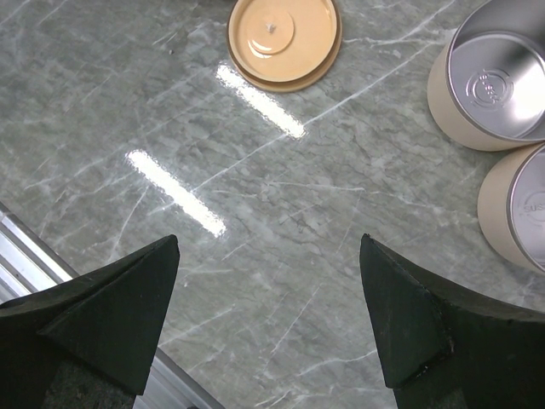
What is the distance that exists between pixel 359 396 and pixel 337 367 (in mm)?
35

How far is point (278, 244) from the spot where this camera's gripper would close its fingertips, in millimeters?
190

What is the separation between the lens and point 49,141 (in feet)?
1.225

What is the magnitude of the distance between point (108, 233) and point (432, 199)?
337 mm

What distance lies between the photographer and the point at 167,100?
1.160ft

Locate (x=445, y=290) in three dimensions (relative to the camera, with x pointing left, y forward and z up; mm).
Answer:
(-43, 86, -23)

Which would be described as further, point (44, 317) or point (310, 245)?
point (310, 245)

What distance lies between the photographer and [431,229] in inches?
12.52

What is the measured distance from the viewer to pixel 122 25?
14.20 inches

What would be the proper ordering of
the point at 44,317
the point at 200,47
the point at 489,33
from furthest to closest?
the point at 200,47, the point at 489,33, the point at 44,317

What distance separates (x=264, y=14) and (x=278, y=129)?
11.2cm

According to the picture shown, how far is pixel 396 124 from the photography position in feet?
1.056

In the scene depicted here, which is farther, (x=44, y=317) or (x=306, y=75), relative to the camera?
(x=306, y=75)

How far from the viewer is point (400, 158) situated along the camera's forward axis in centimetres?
32.2

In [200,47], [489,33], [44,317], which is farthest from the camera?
[200,47]

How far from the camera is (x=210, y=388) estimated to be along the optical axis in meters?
0.348

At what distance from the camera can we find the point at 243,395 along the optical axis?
0.344 metres

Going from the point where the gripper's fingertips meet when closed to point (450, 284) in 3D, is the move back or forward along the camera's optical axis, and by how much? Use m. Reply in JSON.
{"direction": "back", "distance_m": 0.058}

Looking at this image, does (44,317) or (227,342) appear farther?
(227,342)

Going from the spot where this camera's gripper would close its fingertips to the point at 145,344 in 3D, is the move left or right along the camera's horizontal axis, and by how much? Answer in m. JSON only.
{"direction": "left", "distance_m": 0.040}

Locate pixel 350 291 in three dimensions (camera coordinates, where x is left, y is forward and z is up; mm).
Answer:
(-70, 328, -87)

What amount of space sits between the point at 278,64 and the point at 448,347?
30.8cm

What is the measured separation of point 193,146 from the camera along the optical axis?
350mm

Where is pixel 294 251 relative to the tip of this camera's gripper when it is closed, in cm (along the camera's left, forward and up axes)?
(-2.1, 18.7, -3.0)

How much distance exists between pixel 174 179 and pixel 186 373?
0.675ft

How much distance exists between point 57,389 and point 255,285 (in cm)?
27.4

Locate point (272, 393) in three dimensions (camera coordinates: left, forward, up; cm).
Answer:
(0.6, 33.9, -19.4)
